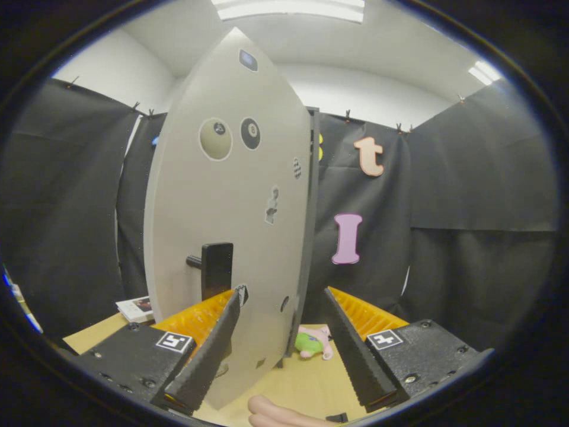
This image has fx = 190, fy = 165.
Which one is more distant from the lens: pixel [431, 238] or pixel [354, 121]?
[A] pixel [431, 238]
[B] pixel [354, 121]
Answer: [B] pixel [354, 121]
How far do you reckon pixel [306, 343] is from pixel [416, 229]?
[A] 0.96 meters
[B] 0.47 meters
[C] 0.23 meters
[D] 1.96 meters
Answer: [A] 0.96 meters
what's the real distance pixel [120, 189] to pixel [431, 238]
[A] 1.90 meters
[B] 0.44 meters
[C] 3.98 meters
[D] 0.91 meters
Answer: [A] 1.90 meters
